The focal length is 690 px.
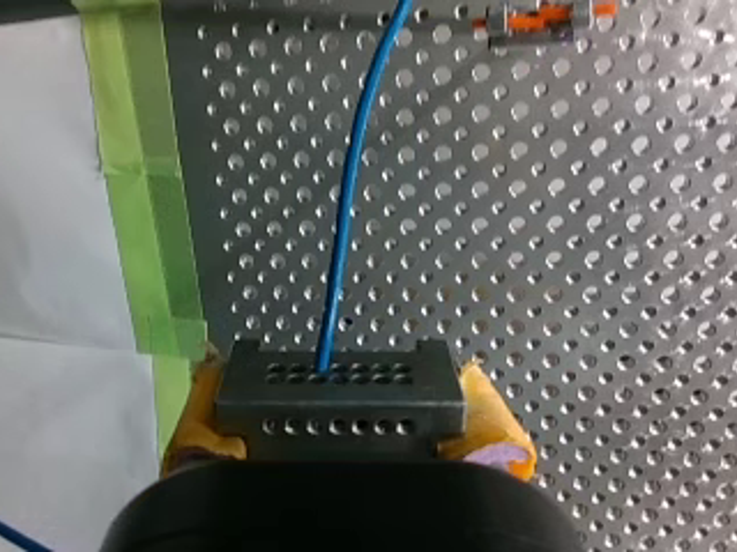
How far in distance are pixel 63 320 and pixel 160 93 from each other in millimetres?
172

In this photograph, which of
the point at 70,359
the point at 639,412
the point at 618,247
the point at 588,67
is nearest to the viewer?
the point at 588,67

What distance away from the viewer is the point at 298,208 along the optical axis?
40.5cm

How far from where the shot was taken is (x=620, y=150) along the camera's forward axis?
1.212ft

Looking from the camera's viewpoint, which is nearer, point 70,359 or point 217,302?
point 217,302

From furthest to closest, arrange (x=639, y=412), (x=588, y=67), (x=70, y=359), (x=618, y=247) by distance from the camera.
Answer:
(x=70, y=359), (x=639, y=412), (x=618, y=247), (x=588, y=67)

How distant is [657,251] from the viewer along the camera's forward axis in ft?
1.253

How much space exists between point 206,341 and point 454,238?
0.173 meters

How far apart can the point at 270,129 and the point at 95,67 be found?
109mm

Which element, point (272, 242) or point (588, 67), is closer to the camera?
point (588, 67)

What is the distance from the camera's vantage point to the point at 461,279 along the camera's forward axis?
0.406m

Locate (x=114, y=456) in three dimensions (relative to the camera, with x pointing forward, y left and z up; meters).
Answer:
(0.489, 0.184, -0.131)

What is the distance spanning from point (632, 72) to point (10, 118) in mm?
356

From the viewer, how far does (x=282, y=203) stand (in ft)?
1.334

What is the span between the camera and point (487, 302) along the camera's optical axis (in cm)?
40.5

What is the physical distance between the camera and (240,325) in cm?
43.5

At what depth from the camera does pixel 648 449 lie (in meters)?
0.417

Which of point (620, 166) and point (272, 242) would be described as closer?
point (620, 166)

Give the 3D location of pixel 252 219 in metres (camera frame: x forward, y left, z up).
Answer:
(0.412, 0.070, 0.034)

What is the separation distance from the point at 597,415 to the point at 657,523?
0.081 m

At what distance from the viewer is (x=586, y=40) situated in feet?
1.180

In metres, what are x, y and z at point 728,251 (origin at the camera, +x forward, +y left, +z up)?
(0.376, -0.188, 0.012)

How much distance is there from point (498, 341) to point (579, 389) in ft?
0.176
